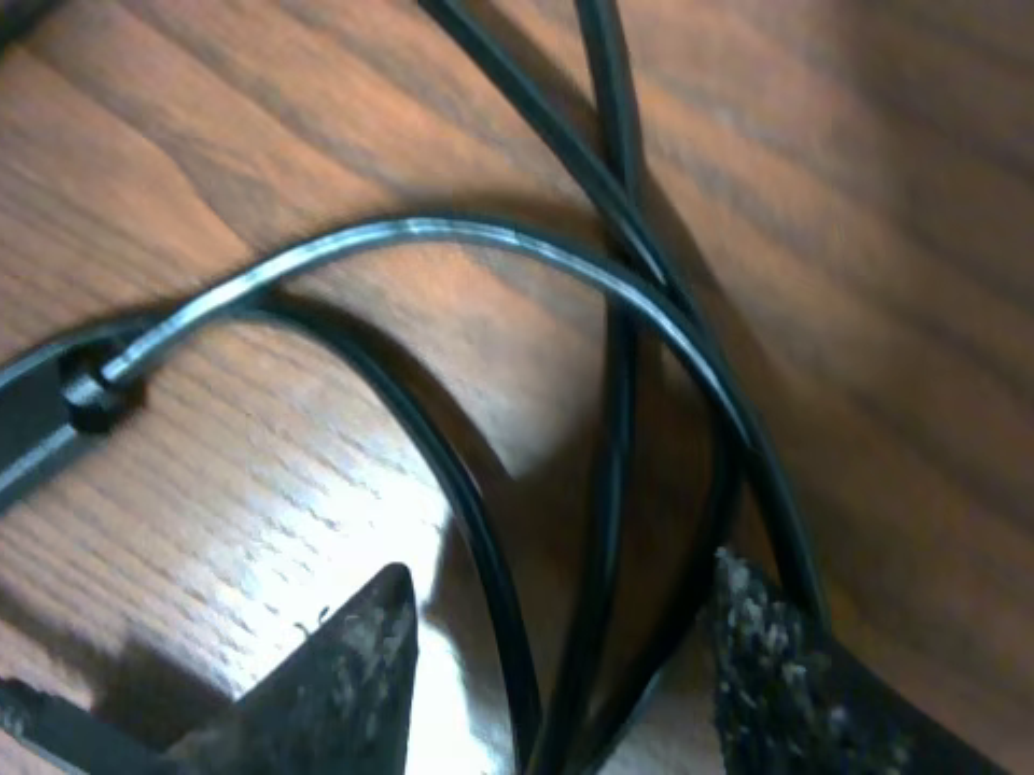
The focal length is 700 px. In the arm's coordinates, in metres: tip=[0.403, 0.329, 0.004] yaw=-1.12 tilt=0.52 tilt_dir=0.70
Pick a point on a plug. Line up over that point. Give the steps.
Plug: pixel (26, 431)
Where the gripper would land: (553, 630)
Offset right in the image ≈ -0.083 m
Offset up in the image ≈ 0.028 m
Image right, in the arm's axes = (cos(yaw), sin(yaw)) = (cos(-1.12), sin(-1.12)) = (0.436, -0.900)
Image up, in the arm's axes = (-sin(yaw), cos(yaw)) = (0.900, 0.436)
Move = offset right × image right + offset up × image up = -0.083 × (0.436, -0.900) + 0.028 × (0.900, 0.436) = (-0.011, 0.087) m
New position = tip + move = (0.403, 0.329) + (-0.011, 0.087) = (0.392, 0.416) m
Length of the move = √((-0.011)² + 0.087²) = 0.088 m
Lined up before moving (within 0.02 m)? 0.088 ≥ 0.02, so no
